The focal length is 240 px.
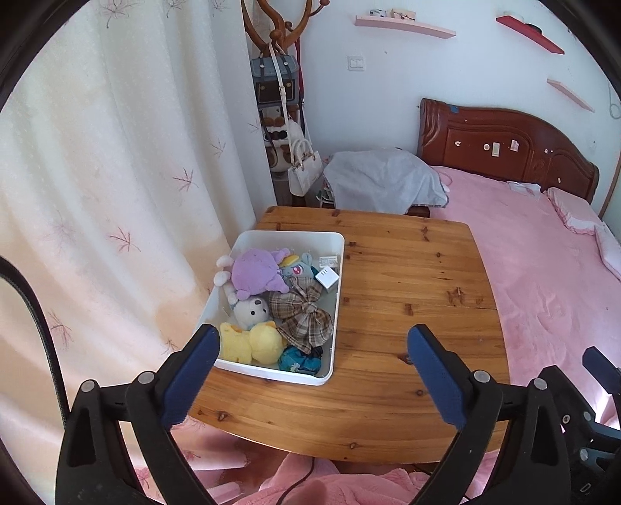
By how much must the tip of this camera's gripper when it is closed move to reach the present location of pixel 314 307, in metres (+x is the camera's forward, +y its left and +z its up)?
(0.259, -0.009, -0.045)

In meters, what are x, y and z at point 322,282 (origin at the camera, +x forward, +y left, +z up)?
(0.427, -0.024, -0.042)

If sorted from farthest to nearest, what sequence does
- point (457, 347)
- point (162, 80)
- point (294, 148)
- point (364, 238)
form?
point (294, 148), point (364, 238), point (457, 347), point (162, 80)

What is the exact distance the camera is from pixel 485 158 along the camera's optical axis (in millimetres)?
905

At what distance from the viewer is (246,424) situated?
12.12 inches

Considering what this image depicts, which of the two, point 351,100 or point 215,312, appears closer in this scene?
point 215,312

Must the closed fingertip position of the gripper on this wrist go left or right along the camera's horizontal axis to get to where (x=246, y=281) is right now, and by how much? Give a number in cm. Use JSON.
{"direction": "left", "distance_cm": 10.9}

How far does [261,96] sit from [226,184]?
17.00 inches

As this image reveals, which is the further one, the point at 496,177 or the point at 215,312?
the point at 496,177

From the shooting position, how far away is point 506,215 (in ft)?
2.470

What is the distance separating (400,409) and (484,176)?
1239 millimetres

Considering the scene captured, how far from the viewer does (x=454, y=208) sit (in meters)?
0.818

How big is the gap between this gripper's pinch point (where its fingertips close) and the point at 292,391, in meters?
0.285

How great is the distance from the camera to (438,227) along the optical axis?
59.6 centimetres

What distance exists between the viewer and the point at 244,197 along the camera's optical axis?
1.991 feet

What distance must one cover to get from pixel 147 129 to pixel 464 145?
1259 mm

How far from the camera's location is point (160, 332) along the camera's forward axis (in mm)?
360

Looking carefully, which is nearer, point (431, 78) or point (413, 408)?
point (413, 408)

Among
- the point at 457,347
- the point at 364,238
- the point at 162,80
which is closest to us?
the point at 162,80

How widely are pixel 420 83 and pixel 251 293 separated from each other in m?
1.180

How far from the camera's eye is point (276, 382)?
35.9 centimetres

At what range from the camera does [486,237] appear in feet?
2.317

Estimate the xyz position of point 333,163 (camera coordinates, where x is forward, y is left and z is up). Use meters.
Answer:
(0.968, -0.102, 0.414)

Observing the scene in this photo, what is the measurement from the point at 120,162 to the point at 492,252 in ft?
3.325

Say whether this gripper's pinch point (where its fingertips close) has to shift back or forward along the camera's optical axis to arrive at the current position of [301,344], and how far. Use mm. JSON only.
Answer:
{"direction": "forward", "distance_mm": 229}

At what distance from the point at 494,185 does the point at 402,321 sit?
103.3cm

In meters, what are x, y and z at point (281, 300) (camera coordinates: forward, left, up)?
(0.415, 0.050, -0.072)
